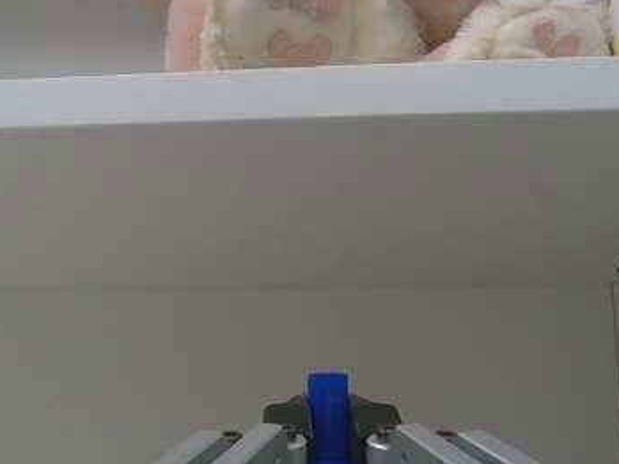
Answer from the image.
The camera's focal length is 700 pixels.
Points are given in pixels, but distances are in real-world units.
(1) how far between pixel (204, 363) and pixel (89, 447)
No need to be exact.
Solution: 9 cm
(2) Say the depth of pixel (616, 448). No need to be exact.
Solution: 39 cm
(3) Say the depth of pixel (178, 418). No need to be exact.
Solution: 42 cm
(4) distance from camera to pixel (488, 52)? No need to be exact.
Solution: 25 cm
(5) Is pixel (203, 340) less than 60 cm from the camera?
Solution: yes
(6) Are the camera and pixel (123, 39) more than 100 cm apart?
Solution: no
